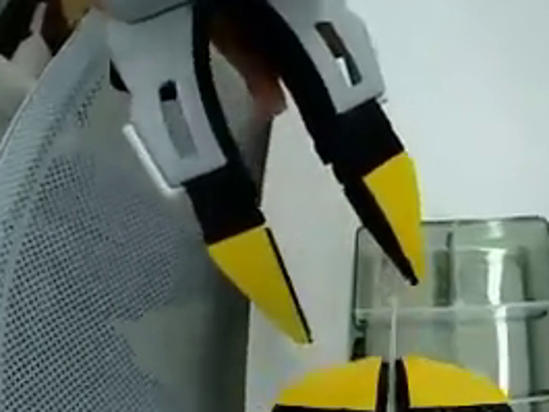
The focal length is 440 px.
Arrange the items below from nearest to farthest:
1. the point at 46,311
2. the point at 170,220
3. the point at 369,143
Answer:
the point at 369,143, the point at 46,311, the point at 170,220

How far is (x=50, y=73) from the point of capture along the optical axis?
247 mm

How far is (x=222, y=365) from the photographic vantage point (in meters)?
0.32

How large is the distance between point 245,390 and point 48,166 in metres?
0.19

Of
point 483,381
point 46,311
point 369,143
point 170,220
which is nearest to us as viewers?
point 483,381

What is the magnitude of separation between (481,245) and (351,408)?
219mm

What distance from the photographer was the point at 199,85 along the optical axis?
0.469ft

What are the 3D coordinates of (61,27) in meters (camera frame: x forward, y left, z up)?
(1.278, 0.759, 0.566)

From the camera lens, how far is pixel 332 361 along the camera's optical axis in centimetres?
27.3

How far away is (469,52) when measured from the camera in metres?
0.34

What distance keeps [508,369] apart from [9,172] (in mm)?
327

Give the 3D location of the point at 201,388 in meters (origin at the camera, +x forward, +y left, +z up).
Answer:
(0.302, 0.058, -0.134)

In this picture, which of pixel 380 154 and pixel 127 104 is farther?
pixel 127 104

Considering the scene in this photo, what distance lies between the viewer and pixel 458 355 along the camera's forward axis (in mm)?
248

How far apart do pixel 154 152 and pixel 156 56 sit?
32 millimetres

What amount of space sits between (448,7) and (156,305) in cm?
36.6

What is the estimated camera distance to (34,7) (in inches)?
51.50

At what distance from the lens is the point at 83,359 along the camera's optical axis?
0.846 feet

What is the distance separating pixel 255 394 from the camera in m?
0.28

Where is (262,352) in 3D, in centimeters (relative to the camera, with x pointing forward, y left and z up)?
(29.0, 1.2, -10.1)

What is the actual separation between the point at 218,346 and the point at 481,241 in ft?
0.67

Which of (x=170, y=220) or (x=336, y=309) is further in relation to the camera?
(x=170, y=220)
